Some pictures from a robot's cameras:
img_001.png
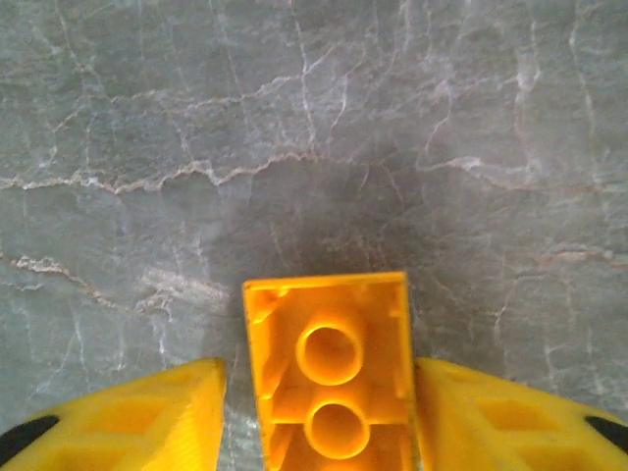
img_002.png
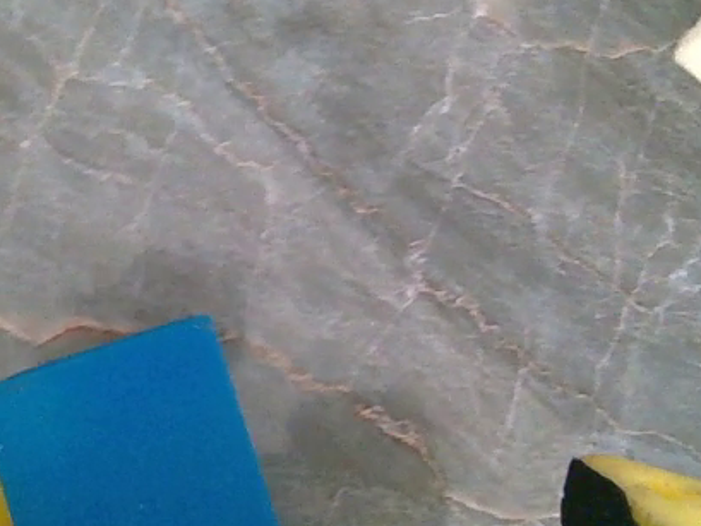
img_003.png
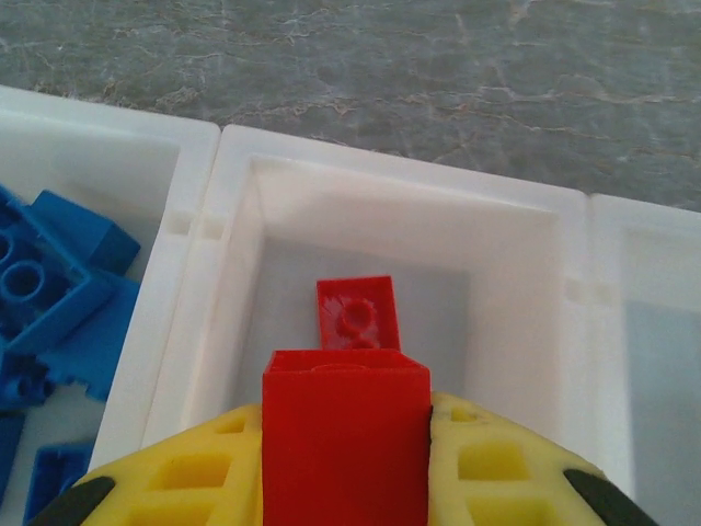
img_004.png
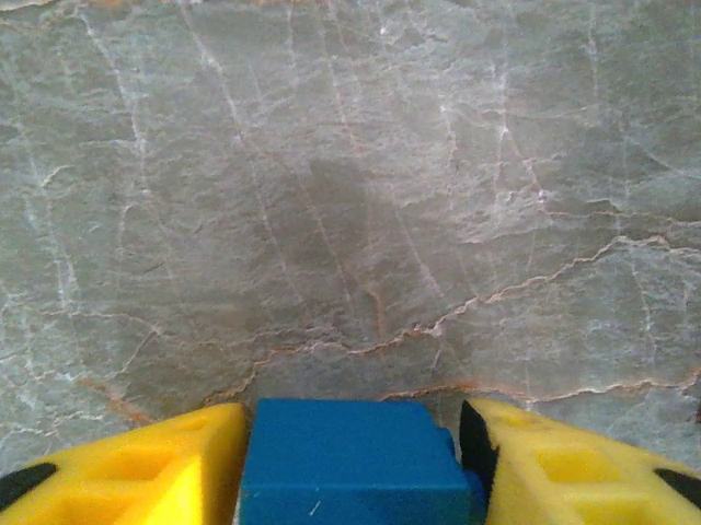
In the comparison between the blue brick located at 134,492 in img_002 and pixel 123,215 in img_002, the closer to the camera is the blue brick located at 134,492 in img_002.
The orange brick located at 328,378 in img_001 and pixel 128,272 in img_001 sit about 6.3 centimetres from each other.
